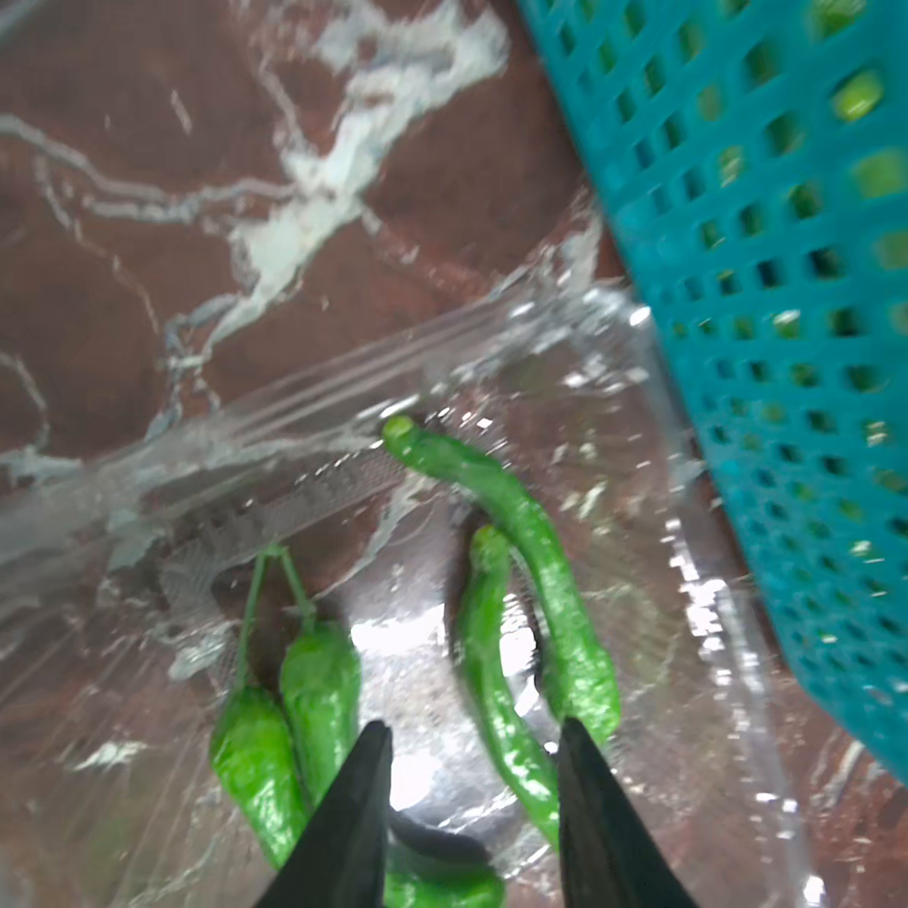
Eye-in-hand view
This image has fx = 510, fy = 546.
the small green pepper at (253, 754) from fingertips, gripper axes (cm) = left 5, down 2 and forward 1
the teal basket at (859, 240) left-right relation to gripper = right
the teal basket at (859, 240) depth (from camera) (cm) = 8
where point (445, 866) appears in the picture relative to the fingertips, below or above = below
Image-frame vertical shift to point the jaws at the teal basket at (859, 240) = up
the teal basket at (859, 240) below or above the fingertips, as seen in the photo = above
